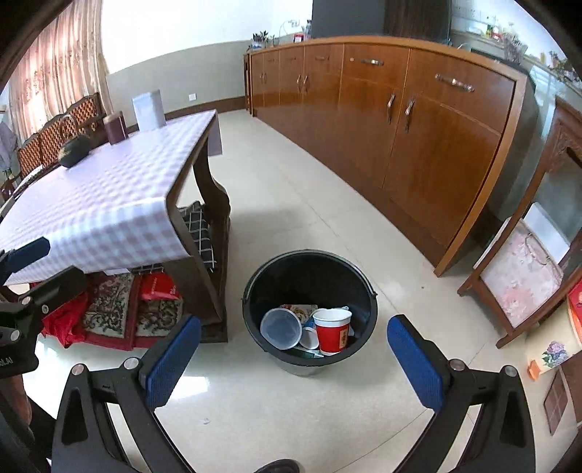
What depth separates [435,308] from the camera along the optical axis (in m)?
0.629

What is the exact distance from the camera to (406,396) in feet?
1.467

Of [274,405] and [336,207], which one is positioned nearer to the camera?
[274,405]

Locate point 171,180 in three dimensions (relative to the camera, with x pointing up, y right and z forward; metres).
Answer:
(0.096, -0.165, 0.260)

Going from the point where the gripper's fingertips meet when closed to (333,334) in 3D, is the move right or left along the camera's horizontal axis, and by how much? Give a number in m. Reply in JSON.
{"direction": "right", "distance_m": 0.074}

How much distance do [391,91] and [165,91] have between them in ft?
8.452

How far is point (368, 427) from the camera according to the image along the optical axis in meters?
0.401

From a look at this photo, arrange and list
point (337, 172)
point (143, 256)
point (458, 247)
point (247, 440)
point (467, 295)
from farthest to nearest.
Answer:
1. point (337, 172)
2. point (467, 295)
3. point (458, 247)
4. point (247, 440)
5. point (143, 256)

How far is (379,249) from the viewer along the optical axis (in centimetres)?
80.9

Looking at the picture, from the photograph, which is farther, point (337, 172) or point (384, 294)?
point (337, 172)

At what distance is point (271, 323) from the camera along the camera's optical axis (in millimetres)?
448

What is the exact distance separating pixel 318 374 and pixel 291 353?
0.407 ft

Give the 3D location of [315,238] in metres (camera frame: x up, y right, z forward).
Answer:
(0.049, 0.082, 0.838)

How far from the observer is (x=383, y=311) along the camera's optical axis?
0.630 metres

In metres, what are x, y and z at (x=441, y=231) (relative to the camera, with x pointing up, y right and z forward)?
(0.067, 0.522, 0.662)

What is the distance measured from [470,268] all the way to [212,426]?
3.579 ft

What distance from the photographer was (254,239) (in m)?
0.825

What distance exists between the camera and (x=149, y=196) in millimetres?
234

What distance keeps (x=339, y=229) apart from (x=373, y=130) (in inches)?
17.76

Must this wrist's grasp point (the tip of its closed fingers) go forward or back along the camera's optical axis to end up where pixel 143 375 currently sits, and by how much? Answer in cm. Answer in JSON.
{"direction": "back", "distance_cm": 7.2}

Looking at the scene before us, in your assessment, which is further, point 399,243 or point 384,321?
point 399,243

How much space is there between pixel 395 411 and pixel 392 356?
0.532 ft

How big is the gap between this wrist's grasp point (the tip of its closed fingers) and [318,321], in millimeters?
296

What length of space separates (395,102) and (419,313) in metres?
0.742

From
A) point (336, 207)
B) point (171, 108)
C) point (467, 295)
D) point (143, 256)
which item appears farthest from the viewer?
point (171, 108)

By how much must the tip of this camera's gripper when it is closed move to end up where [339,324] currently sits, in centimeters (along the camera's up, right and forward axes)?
(-9.9, 8.5, 26.1)

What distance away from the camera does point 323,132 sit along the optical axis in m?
1.119
